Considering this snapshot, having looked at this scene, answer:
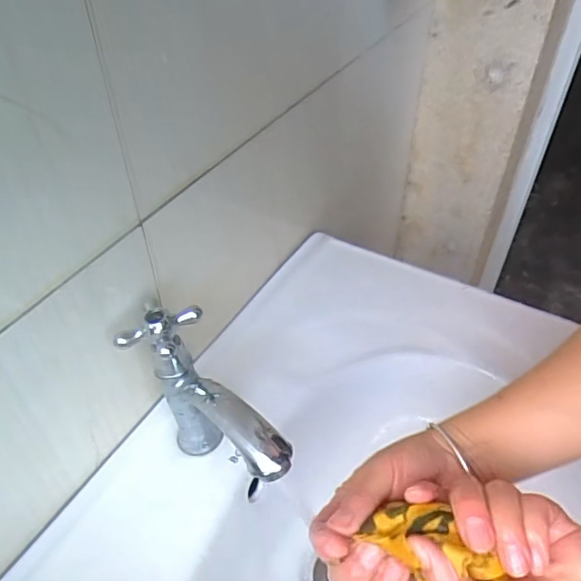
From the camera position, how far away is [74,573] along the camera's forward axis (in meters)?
0.380

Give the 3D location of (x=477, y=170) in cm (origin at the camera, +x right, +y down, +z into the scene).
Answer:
(28.8, -18.4, 82.3)

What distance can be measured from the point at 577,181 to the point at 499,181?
1019mm

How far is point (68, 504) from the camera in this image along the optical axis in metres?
0.411

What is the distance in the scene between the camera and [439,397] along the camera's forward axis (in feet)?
1.653

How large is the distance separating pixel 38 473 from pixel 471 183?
72.1cm

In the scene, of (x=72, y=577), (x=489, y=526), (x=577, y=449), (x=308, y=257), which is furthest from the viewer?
(x=308, y=257)

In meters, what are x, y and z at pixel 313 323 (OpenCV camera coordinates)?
(0.023, 0.033, 0.541)

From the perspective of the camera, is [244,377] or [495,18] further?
[495,18]

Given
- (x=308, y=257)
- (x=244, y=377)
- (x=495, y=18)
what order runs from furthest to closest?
(x=495, y=18) → (x=308, y=257) → (x=244, y=377)

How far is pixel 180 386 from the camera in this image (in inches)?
15.55

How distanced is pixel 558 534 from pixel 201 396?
0.759 feet

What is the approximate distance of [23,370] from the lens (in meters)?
0.335

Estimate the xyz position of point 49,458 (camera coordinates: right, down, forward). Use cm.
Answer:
(-17.2, 12.0, 38.3)

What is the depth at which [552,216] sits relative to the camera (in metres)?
1.575

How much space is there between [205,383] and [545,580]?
0.233 m

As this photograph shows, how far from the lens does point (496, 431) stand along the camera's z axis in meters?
0.342

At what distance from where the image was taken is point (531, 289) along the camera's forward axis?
1.428 meters

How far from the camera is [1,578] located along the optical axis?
0.374 metres

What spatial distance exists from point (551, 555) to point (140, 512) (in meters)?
0.284

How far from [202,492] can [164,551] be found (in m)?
0.049

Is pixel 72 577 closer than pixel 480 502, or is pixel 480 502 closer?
pixel 480 502
